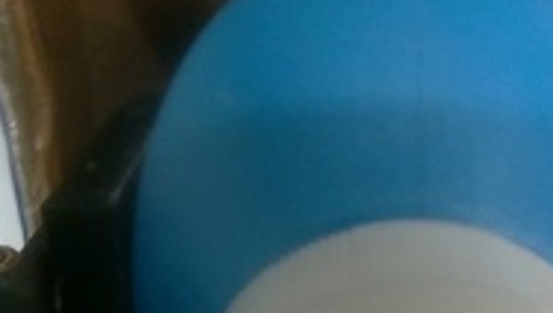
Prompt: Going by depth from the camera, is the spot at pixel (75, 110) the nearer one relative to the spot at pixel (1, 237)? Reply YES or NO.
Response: YES

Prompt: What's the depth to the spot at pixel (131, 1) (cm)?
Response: 14.0

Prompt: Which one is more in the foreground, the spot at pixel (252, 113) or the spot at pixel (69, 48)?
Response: spot at pixel (252, 113)

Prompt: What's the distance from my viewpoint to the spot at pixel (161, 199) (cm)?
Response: 7.4

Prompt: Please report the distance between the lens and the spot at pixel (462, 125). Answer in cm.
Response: 6.6

